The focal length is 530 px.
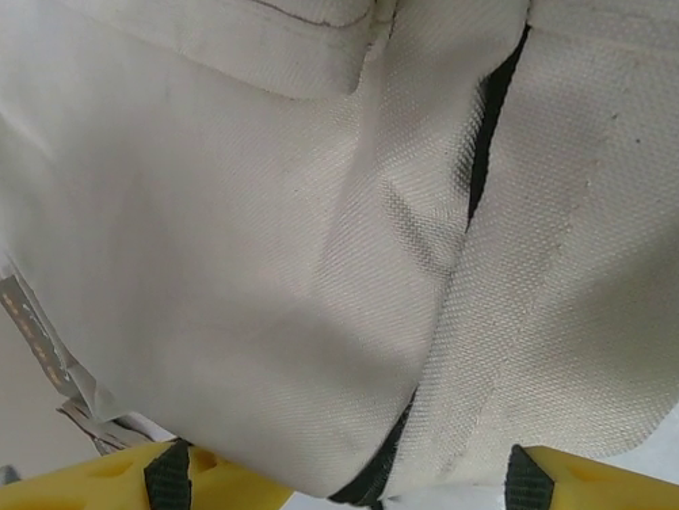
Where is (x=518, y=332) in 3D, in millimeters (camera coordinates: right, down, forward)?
(38, 17, 113)

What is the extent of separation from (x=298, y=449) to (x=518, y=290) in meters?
0.093

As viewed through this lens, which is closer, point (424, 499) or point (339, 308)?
point (339, 308)

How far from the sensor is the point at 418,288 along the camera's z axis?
0.126 m

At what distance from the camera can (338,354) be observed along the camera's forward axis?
0.495ft

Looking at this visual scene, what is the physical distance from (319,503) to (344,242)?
179 mm

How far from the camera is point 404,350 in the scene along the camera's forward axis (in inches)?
5.37

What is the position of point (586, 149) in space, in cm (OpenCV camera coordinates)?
(4.3, -1.8, 9.2)

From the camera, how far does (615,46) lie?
8.4 cm

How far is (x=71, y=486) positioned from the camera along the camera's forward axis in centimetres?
7.2

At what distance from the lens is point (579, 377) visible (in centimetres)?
10.9

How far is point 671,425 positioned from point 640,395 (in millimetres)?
14

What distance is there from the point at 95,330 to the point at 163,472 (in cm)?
18.4

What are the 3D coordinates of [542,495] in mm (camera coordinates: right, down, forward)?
(30, 36, 78)

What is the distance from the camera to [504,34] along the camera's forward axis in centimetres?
9.2

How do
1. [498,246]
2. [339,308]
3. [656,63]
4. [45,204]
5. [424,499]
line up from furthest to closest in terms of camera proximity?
[45,204], [424,499], [339,308], [498,246], [656,63]

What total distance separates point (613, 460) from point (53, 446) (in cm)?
74.7

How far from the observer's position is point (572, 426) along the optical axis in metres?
0.114

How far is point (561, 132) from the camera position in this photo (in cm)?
9.4

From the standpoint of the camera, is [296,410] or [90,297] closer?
[296,410]

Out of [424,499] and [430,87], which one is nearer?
[430,87]

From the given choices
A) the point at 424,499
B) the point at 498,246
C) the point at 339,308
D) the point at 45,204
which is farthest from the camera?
the point at 45,204

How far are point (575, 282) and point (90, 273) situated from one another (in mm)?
211
